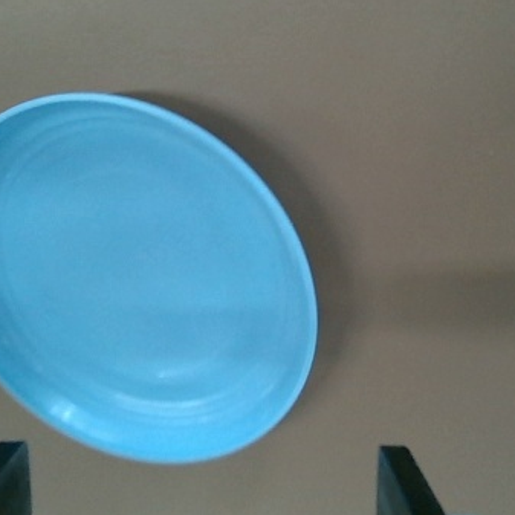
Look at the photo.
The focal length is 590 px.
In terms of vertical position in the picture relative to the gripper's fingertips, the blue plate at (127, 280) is further up.
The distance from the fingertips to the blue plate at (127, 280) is 15 cm.
